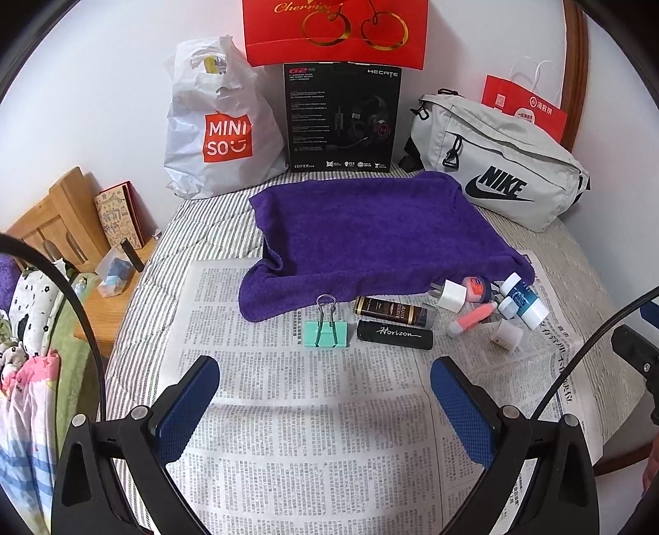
Given the black Horizon case at 395,334 and the white Miniso bag at 218,123, return the one closer to the camera. the black Horizon case
What depth would a depth sensor at the camera report for the purple towel at 370,230 (centimetres)? Roughly is fine. 36 cm
I want to know how far the black headset box at 341,117 is from the camera. Report lengths in centimetres. Roughly is fine. 39 cm
How far away does the brown tube at 393,310 sit from the point where this was shot (centimetres)? Roughly is fine. 26 cm
Which is closer to the camera if you compare the mint binder clip at 325,332 and point 417,93? the mint binder clip at 325,332
